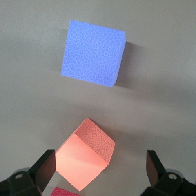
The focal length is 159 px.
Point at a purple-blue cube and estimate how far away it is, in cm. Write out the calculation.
Position in the image: (93, 53)
Endpoints: (86, 81), (99, 25)
Span in pixels = sqrt((99 - 86)^2 + (81 - 25)^2) = 57 px
Actual span ≈ 5.9 cm
Distance = focal length * actual span / span in pixels = 159 * 5.9 / 57 = 16.5 cm
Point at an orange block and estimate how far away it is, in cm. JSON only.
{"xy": [86, 157], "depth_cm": 19.6}
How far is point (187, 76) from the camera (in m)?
0.219
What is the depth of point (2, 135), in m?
0.273
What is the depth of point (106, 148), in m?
0.219
